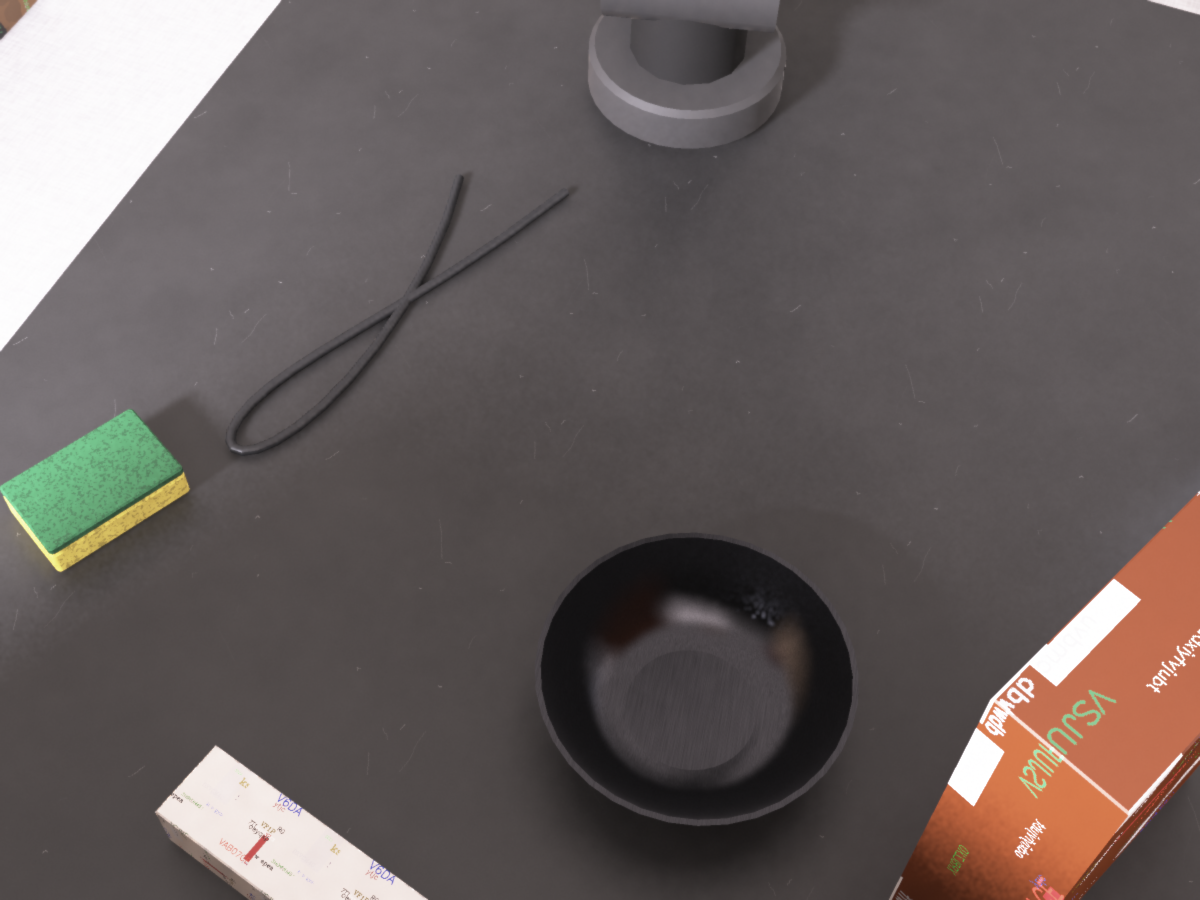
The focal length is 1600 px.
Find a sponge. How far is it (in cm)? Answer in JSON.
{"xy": [95, 489], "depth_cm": 89.0}
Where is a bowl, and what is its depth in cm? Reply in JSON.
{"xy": [696, 679], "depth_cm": 85.5}
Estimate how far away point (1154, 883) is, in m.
0.802
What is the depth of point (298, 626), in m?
0.872
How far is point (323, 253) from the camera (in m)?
1.024
